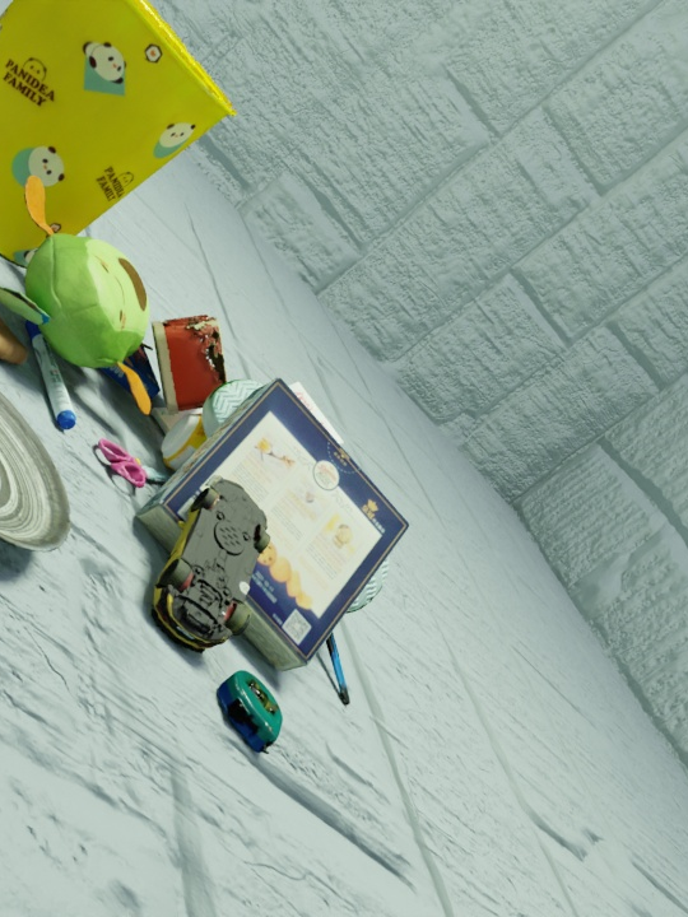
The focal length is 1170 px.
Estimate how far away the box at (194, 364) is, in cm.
115.3
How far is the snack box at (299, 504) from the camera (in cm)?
98.8
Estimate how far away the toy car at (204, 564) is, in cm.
88.7
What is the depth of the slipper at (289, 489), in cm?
107.4
